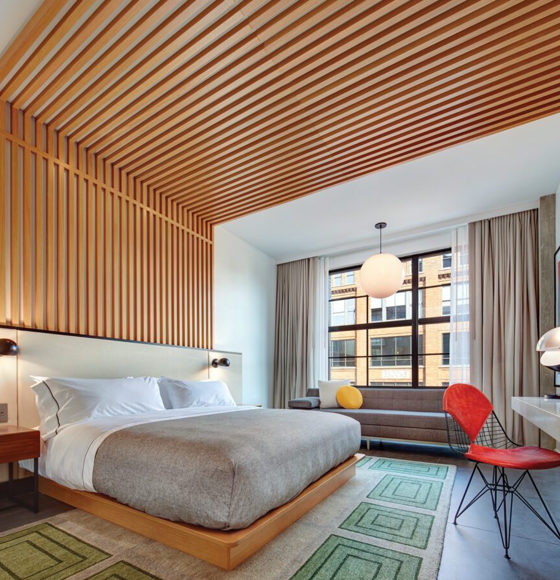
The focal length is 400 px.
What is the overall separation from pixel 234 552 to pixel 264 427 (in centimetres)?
72

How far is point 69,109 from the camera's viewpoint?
10.6 ft

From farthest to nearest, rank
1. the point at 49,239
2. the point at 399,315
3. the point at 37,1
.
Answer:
1. the point at 399,315
2. the point at 49,239
3. the point at 37,1

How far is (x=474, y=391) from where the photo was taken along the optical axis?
2843 millimetres

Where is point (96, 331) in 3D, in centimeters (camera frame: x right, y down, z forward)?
(-170, 39, 372)

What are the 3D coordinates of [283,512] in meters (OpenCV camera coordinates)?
(0.02, 1.20, 2.17)

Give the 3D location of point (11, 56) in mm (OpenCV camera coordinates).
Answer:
(-1858, -1617, 2759)

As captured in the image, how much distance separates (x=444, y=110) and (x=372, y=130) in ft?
1.86

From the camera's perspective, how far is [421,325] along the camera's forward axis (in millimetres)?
5726

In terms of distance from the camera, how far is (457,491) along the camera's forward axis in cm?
303

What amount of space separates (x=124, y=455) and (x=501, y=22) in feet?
10.6

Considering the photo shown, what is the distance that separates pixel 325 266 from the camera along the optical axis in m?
6.65

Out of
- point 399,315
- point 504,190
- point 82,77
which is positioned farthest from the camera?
point 399,315

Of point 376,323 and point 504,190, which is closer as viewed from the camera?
point 504,190

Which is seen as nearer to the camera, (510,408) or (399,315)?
(510,408)

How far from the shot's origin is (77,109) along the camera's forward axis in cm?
320

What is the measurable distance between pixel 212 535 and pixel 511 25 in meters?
3.15

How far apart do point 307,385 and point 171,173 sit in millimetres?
3912

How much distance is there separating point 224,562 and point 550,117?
3.79m

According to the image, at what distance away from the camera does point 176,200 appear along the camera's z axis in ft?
15.5

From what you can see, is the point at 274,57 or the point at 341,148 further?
the point at 341,148

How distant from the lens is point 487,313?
4.85 metres

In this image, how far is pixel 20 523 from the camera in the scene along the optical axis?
2.41 metres
